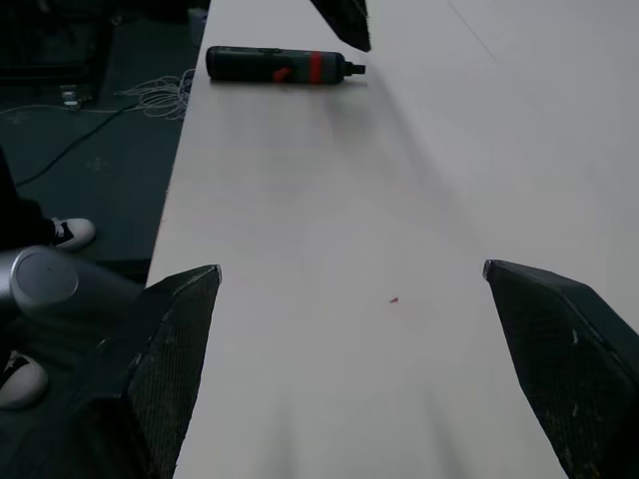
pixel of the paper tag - no paper tag in this image
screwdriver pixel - (285,65)
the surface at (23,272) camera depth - 0.37 m
